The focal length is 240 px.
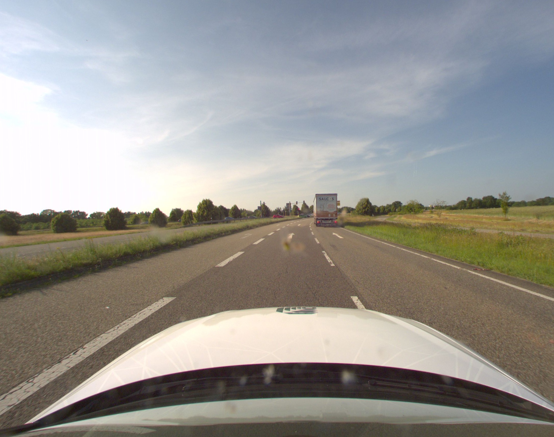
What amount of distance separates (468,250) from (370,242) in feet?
15.3

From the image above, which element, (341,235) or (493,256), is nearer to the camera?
(493,256)

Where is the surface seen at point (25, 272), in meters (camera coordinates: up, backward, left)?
(-1.24, -6.16, 5.84)

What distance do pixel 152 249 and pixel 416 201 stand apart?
2283 inches

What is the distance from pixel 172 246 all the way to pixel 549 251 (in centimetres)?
1465

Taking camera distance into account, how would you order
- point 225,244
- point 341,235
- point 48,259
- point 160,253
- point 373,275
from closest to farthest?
point 373,275, point 48,259, point 160,253, point 225,244, point 341,235

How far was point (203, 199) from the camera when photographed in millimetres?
53196

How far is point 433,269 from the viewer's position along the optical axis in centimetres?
648

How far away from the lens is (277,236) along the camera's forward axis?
18.8 meters

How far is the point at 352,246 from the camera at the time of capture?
37.7 feet

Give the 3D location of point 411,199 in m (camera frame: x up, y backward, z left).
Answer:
(4.24, -53.22, -30.34)

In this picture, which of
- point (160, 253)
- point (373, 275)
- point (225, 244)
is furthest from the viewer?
point (225, 244)

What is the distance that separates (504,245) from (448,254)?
3463mm

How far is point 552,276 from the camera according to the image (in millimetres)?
4897

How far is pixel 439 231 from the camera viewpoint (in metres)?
16.4

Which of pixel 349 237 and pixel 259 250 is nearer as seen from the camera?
pixel 259 250

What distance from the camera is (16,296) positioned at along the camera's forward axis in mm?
5270

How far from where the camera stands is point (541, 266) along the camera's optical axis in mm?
6345

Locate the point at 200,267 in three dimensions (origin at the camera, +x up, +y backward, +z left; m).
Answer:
(-1.46, -7.67, 2.32)

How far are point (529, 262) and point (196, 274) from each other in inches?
381

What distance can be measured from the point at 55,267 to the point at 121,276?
1.75 metres

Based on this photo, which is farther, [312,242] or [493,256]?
[312,242]

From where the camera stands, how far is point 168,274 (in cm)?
673
